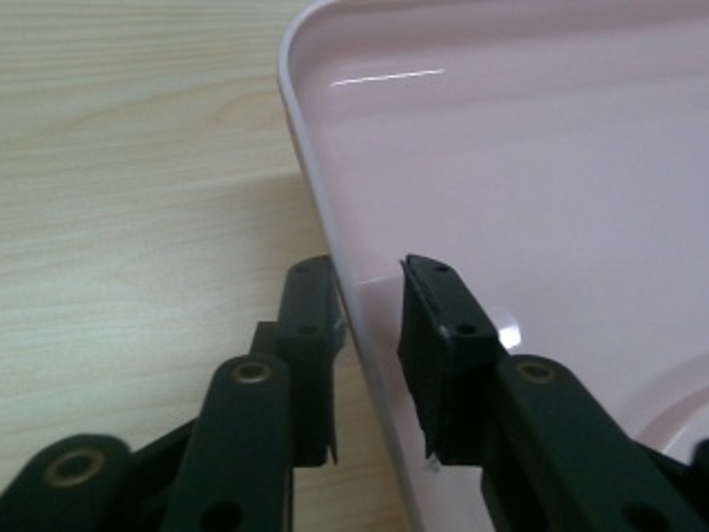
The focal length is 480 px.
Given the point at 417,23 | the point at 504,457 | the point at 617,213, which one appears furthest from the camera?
the point at 617,213

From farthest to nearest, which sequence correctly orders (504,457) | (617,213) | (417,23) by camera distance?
1. (617,213)
2. (417,23)
3. (504,457)

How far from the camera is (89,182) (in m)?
0.193

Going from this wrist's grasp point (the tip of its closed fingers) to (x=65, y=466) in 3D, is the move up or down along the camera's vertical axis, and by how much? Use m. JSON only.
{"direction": "down", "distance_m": 0.016}

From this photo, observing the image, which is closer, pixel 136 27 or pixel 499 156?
pixel 499 156

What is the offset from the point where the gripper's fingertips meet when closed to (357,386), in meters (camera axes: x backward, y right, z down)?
(-0.095, -0.001, 0.045)

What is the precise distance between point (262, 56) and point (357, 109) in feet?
0.247

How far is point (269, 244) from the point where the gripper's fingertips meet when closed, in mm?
105

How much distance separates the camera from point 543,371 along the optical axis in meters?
0.075

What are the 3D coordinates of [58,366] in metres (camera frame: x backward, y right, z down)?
(-0.178, -0.115, 0.039)

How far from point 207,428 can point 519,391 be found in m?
0.043

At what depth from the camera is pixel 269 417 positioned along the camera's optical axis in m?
0.061

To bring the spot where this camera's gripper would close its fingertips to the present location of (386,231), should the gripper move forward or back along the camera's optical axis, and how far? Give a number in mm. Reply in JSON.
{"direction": "forward", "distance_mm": 58}

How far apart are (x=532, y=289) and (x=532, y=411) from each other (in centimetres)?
12.1

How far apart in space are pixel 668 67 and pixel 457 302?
0.198 metres

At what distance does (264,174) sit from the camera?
215 mm

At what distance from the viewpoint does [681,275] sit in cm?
19.3

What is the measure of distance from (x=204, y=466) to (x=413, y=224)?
0.436ft

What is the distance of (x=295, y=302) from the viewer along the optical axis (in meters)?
0.088

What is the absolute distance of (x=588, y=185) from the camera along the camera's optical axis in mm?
195

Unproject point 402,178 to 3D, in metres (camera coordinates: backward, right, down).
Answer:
(-0.179, 0.017, -0.032)

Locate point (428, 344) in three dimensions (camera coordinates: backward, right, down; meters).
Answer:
(-0.085, 0.013, 0.014)

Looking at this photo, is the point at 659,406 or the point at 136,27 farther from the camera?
the point at 136,27

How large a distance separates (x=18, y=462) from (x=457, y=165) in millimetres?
198

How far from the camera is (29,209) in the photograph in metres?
0.185

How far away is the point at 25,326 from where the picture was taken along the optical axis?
0.582 feet

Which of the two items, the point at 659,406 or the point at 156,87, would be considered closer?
the point at 659,406
